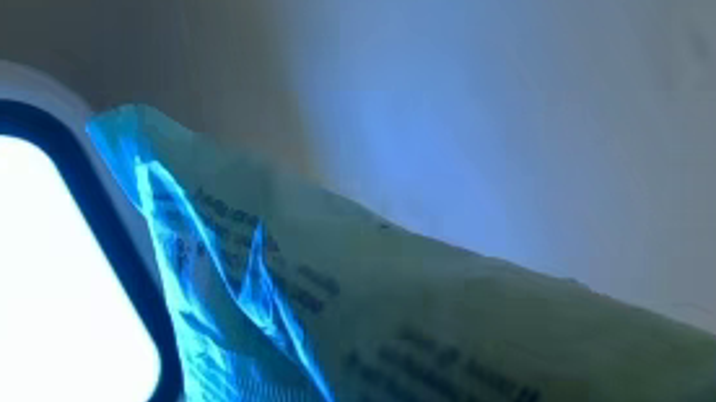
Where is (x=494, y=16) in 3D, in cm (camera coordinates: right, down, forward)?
(2.7, -3.6, 16.4)

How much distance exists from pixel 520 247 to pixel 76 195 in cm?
9.1

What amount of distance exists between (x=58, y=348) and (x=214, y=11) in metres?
0.077

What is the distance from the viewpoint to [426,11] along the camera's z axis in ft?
0.558

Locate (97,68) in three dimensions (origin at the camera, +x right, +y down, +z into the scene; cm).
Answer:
(-6.0, -3.1, 21.4)

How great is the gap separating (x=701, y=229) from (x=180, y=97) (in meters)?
0.122

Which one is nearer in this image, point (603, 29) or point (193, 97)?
point (603, 29)

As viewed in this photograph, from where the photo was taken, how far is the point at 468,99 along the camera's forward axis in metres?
0.174

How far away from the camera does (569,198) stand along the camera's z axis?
0.171 metres

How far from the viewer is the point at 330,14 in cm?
18.0

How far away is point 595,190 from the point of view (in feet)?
0.552

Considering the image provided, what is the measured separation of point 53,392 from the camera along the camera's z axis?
0.177m

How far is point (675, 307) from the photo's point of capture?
170 mm

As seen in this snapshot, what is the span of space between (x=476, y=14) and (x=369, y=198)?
0.167 ft

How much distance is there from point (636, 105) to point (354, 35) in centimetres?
6.1

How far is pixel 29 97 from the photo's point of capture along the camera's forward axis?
173 mm

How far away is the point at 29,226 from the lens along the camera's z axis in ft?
0.571

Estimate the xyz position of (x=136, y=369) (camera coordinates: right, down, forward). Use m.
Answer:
(-0.046, 0.036, 0.188)
